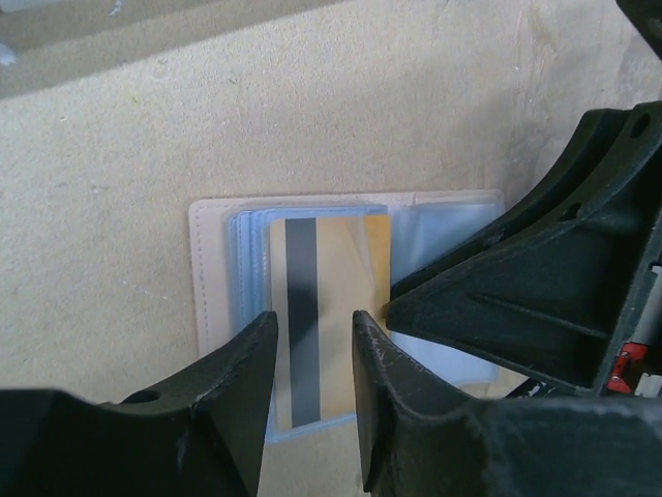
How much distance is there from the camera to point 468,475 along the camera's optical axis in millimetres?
34

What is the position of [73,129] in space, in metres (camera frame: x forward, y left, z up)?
(0.133, 0.087, 0.041)

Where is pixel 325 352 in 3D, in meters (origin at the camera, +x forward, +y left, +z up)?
(0.171, 0.005, -0.043)

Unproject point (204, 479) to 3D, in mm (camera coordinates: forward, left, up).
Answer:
(62, 20, -35)

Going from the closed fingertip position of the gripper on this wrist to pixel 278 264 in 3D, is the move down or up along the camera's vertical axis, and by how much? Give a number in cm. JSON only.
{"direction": "up", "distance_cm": 2.0}

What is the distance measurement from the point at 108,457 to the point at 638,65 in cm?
34.6

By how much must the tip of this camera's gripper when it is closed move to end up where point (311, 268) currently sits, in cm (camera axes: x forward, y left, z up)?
(1.6, 0.2, 1.8)

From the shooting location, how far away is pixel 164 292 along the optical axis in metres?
0.150

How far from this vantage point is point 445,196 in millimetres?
203

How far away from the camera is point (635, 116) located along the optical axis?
0.431ft

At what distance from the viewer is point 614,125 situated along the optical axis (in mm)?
154

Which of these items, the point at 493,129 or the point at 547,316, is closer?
the point at 547,316

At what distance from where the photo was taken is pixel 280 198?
166 mm

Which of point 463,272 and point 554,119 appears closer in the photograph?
point 463,272

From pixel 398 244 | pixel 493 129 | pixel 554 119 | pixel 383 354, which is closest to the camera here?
pixel 383 354

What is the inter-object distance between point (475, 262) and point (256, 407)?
0.098 m

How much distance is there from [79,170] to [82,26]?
0.047m

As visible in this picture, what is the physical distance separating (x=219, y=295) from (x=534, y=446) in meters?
0.142

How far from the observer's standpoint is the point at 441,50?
0.635 ft

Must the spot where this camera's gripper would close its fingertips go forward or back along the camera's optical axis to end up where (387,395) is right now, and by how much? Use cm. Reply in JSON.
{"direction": "back", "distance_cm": 7.5}

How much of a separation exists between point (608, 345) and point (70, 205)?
0.625 ft

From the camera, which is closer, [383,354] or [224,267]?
[383,354]

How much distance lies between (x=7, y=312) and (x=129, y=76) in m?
0.088

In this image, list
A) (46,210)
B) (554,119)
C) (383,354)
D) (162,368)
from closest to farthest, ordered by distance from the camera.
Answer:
1. (383,354)
2. (46,210)
3. (162,368)
4. (554,119)

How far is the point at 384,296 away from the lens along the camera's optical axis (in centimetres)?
18.0

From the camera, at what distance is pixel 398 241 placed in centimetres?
19.3

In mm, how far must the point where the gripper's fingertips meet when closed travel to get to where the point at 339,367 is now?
38
